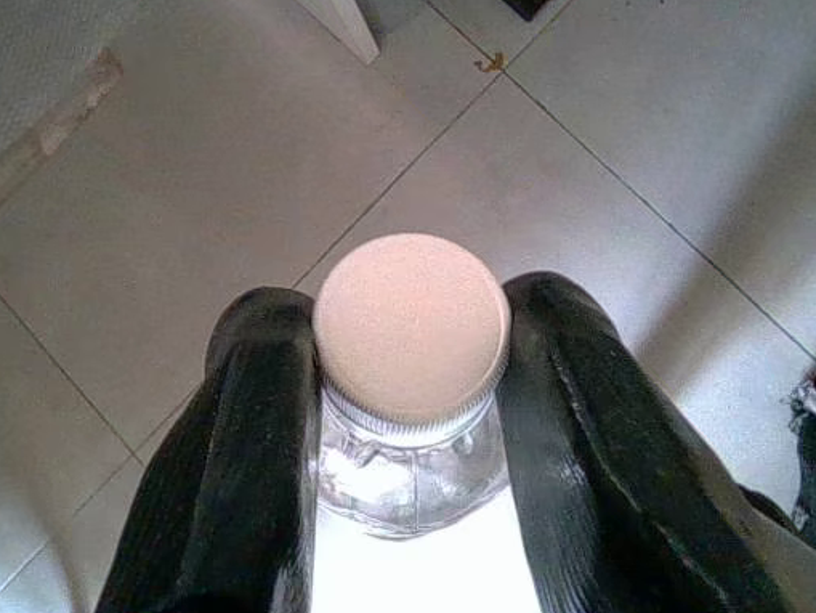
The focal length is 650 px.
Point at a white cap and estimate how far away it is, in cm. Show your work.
Pixel: (412, 313)
Edges: (411, 235), (411, 435)
Span in the image = 435 - 235 = 200 px
Physical span ≈ 2.7 cm
Distance from the camera = focal length · physical span / span in the image = 650 · 2.7 / 200 = 8.8 cm
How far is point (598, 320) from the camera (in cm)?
8.0
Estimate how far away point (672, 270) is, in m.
0.624
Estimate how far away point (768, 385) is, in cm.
60.2
